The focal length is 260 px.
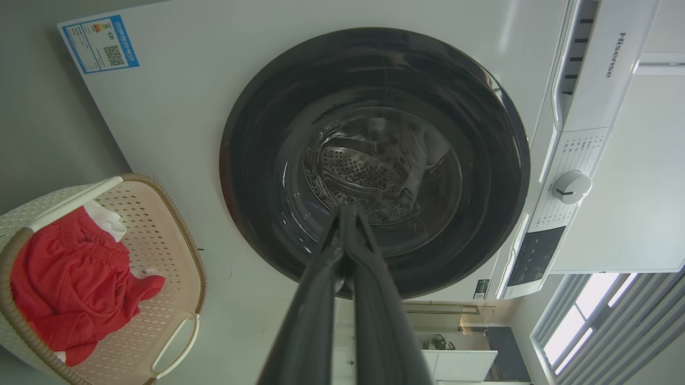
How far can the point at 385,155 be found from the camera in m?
0.455

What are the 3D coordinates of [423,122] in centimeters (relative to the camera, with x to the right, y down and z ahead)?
(11.8, -12.4, 38.4)

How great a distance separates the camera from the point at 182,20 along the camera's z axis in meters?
0.334

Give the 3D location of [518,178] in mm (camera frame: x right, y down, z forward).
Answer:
(250, -39, 368)

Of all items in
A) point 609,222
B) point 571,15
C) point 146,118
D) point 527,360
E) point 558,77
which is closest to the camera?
point 571,15

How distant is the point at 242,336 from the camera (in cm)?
95.1

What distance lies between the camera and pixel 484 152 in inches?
14.57

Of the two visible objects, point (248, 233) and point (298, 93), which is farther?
point (248, 233)

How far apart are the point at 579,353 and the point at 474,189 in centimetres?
316.1

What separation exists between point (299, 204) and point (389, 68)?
10.94 inches

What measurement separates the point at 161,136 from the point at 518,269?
745 millimetres

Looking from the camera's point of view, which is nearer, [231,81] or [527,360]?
[231,81]

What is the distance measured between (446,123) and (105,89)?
0.530 m

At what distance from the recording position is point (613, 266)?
598mm

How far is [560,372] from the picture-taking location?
260.6cm

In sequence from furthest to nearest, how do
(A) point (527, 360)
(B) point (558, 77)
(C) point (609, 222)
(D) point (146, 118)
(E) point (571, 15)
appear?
(A) point (527, 360) > (C) point (609, 222) > (D) point (146, 118) > (B) point (558, 77) > (E) point (571, 15)

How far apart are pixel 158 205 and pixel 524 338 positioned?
4039mm

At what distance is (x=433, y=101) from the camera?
35.1 cm

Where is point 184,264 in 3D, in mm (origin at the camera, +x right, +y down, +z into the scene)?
(-297, 110, 478)

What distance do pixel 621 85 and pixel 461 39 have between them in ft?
0.858

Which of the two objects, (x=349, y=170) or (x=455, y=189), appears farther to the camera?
(x=349, y=170)

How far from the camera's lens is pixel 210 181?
46.5cm

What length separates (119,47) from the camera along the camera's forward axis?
35.7cm
